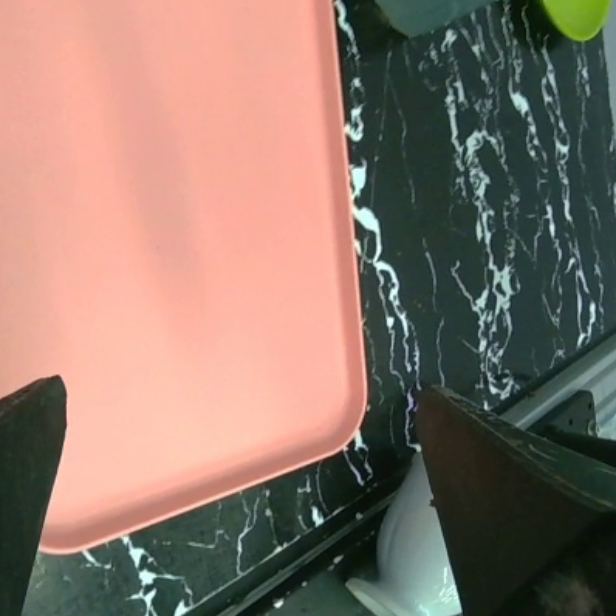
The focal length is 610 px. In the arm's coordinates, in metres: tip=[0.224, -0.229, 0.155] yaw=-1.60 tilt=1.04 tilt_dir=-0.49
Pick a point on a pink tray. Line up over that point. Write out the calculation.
Pink tray: at (141, 96)
Where the gripper would land: (44, 364)
Error right in the image ≈ 0.042 m
Error up in the image ≈ 0.127 m
Image right, in the arm's axes = (cos(yaw), sin(yaw)) = (cos(-1.60), sin(-1.60)) = (-0.029, -1.000)
Image up, in the arm's axes = (-sin(yaw), cos(yaw)) = (1.000, -0.029)
Move = error right · image right + error up · image up = 0.042 · (-0.029, -1.000) + 0.127 · (1.000, -0.029) = (0.126, -0.046) m
Goal = tip + move = (0.224, -0.229) + (0.126, -0.046) = (0.350, -0.275) m
Length of the move = √(0.126² + (-0.046)²) = 0.134 m
Lined up before moving (within 0.02 m)? 0.134 ≥ 0.02, so no
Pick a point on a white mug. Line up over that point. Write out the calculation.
White mug: at (412, 595)
Where the gripper would land: (44, 364)
Error right in the image ≈ 0.203 m
Error up in the image ≈ -0.138 m
Image right, in the arm's axes = (cos(yaw), sin(yaw)) = (cos(-1.60), sin(-1.60)) = (-0.029, -1.000)
Image up, in the arm's axes = (-sin(yaw), cos(yaw)) = (1.000, -0.029)
Move = error right · image right + error up · image up = 0.203 · (-0.029, -1.000) + (-0.138) · (1.000, -0.029) = (-0.144, -0.199) m
Goal = tip + move = (0.224, -0.229) + (-0.144, -0.199) = (0.080, -0.428) m
Length of the move = √((-0.144)² + (-0.199)²) = 0.246 m
Lined up before moving (within 0.02 m)? 0.246 ≥ 0.02, so no
